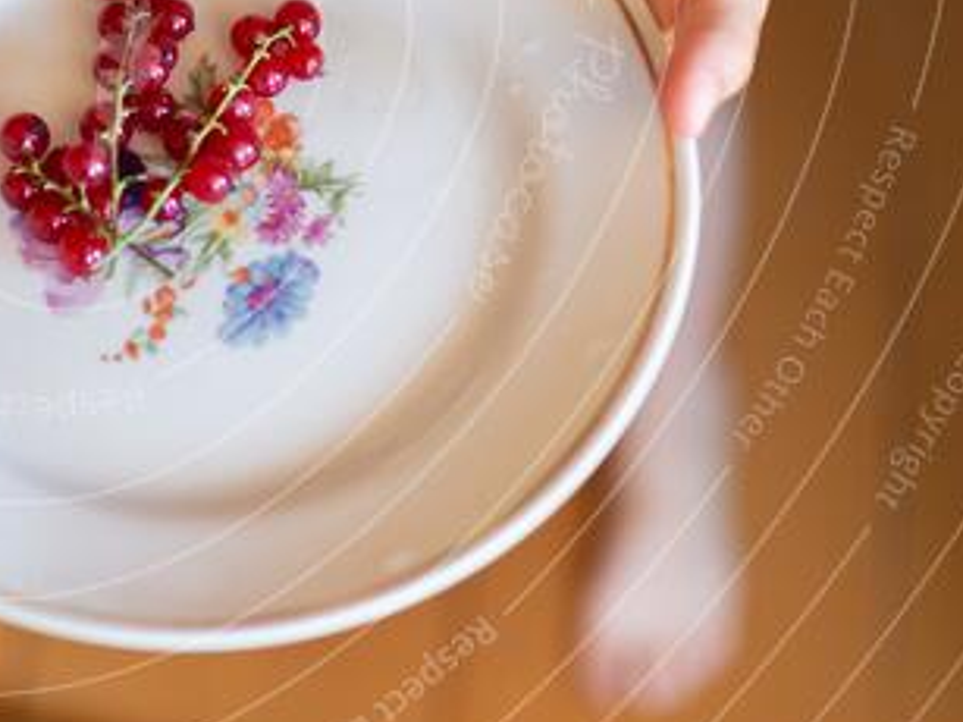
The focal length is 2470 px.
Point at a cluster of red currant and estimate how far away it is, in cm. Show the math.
Location: (152, 114)
Endpoints: (39, 240), (283, 1)
Apparent size = √((283 - 39)² + (240 - 1)²) = 342 px
True size ≈ 8.1 cm
Distance = focal length · true size / apparent size = 2470 · 8.1 / 342 = 58.5 cm
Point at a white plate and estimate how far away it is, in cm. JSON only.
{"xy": [214, 415], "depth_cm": 57.5}
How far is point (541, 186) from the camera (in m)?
0.576
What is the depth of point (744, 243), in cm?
62.7
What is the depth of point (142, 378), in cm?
58.0
